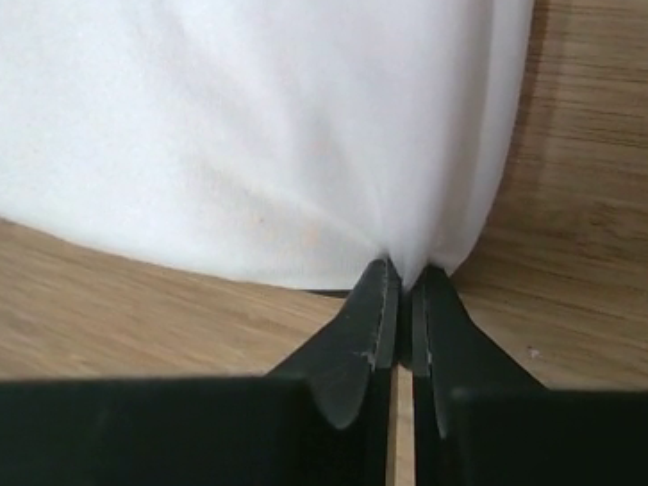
[request] Which one is more distant from the lens: the point at [282, 183] or the point at [522, 84]? Tell me briefly.
[reply] the point at [282, 183]
[request] Which one is more distant from the lens: the point at [93, 102] or the point at [315, 50]? Tell me briefly.
[reply] the point at [93, 102]
[request] Which one is more distant from the lens: the point at [4, 290] or the point at [302, 122]? Tell me briefly.
[reply] the point at [4, 290]
[request] What is the distance between the camera and the point at [163, 99]? Answer in a sentence.
[reply] It's about 158 mm away.
